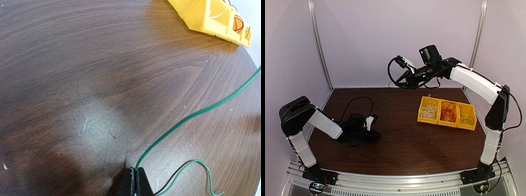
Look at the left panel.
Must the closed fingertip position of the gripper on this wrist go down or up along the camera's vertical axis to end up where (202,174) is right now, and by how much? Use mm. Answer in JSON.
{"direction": "down", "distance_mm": 25}

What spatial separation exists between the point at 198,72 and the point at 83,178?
7.39 inches

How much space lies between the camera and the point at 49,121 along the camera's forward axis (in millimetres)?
87

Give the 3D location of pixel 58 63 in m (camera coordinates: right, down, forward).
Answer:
(-0.066, -0.034, 0.104)

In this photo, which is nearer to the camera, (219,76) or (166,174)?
(166,174)

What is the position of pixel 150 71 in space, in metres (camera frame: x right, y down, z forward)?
(0.017, -0.032, 0.141)

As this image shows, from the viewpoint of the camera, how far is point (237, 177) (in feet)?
0.46

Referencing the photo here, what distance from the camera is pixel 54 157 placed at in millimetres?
80

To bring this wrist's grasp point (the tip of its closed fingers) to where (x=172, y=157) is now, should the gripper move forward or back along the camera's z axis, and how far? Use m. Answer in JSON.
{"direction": "forward", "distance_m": 0.022}

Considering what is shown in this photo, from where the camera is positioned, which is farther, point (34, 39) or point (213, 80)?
point (213, 80)

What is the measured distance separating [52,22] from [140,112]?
13.7 cm

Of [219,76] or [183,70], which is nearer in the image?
[183,70]

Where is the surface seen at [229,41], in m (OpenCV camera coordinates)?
(0.294, -0.186, 0.326)

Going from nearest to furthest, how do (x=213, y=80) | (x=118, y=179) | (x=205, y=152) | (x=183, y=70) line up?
(x=118, y=179), (x=205, y=152), (x=183, y=70), (x=213, y=80)

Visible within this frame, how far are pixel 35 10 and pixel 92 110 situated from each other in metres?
0.15

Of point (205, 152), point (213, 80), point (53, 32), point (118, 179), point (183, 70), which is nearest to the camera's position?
point (118, 179)

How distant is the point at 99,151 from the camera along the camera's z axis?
0.308ft

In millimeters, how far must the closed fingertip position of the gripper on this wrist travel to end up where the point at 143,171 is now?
10

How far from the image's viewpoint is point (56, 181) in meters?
0.07

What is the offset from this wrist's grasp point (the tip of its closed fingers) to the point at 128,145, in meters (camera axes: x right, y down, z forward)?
(-0.005, -0.019, 0.011)

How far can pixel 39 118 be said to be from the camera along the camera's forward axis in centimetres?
8.4

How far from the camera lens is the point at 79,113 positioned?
0.323 ft

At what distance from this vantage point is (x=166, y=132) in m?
0.12

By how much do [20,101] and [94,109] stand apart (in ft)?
0.20

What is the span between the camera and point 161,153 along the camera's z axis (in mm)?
112

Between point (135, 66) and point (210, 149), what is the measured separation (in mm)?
126

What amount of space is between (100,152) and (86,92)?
4.8 centimetres
